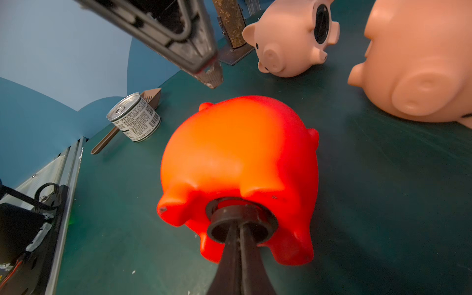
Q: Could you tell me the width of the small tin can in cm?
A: 9.8 cm
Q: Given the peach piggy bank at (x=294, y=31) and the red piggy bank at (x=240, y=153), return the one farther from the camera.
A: The peach piggy bank
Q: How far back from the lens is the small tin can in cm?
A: 31.8 cm
